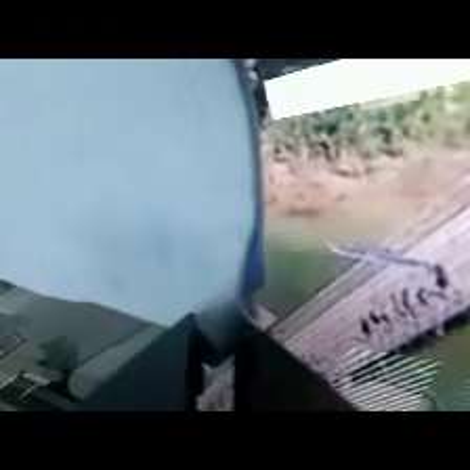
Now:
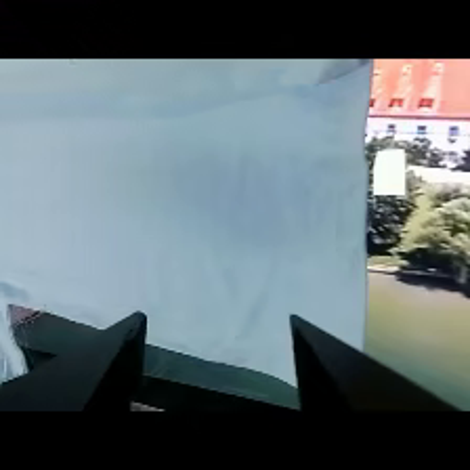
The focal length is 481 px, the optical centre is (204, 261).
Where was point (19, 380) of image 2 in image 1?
on the gripper
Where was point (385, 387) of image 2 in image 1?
on the gripper
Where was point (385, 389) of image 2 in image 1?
on the gripper
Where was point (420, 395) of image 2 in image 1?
on the gripper
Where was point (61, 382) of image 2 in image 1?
on the gripper
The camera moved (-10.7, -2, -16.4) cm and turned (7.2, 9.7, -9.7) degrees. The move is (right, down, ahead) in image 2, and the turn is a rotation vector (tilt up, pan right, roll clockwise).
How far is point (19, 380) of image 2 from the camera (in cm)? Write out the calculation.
Match in image 1: it moves with the camera, so can't triangulate
Estimated depth ≈ 11.0 cm
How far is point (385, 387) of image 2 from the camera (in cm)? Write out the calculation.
Match in image 1: it moves with the camera, so can't triangulate
Estimated depth ≈ 10.9 cm
